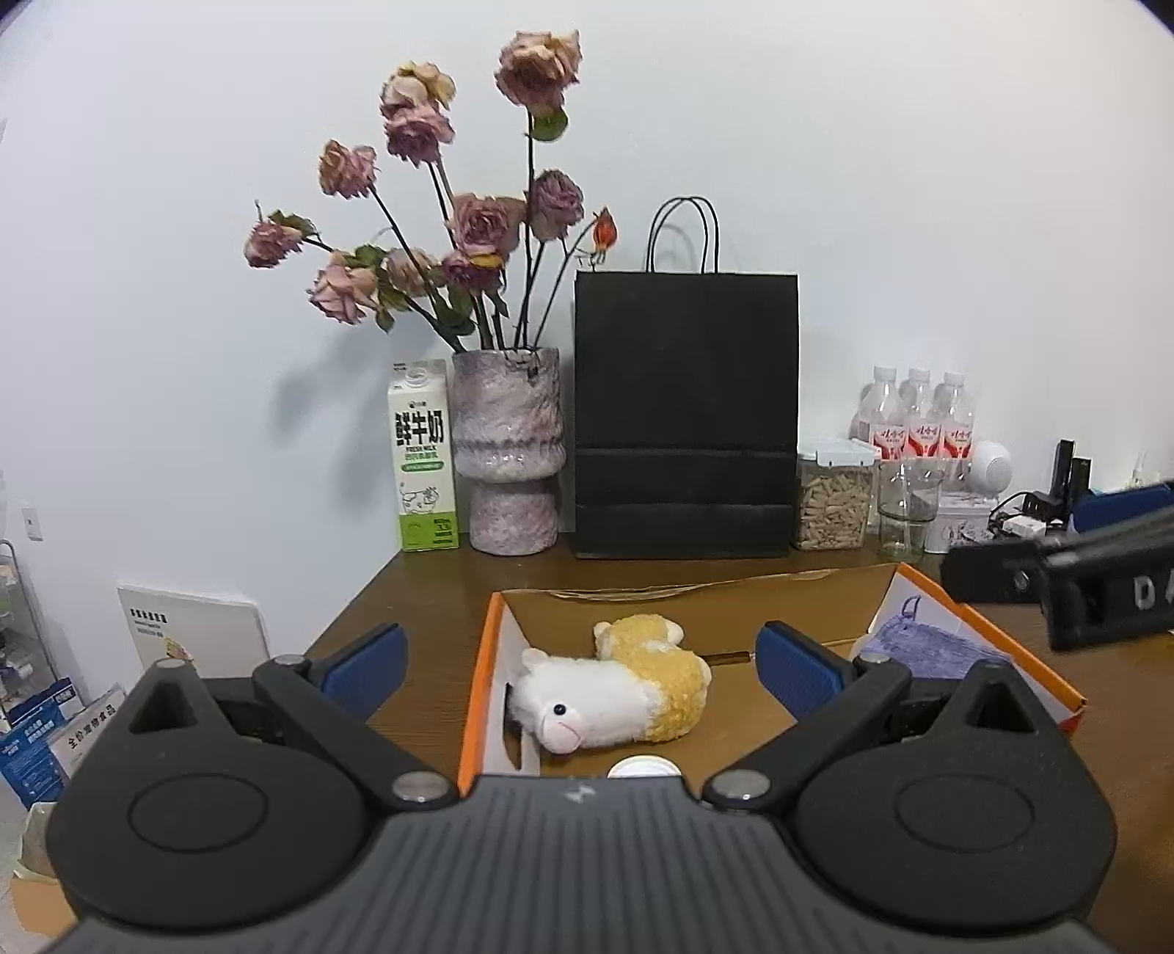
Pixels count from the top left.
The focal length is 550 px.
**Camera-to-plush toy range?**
The depth is 11.6 inches.

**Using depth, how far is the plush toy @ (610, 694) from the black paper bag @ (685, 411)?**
14.8 inches or so.

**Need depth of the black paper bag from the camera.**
About 23.5 inches.

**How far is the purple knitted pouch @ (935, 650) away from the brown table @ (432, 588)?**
Best guess: 18.7 inches.

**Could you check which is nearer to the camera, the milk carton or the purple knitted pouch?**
The purple knitted pouch is closest.

